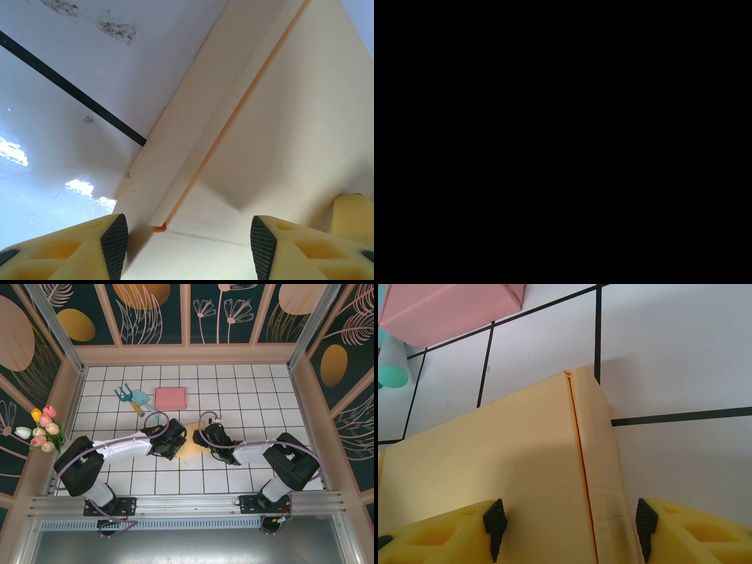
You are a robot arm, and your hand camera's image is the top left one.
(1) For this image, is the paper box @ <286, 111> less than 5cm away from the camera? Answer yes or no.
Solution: no
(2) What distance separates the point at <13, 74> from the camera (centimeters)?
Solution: 8.1cm.
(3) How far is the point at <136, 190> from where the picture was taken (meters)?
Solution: Looks like 0.105m.
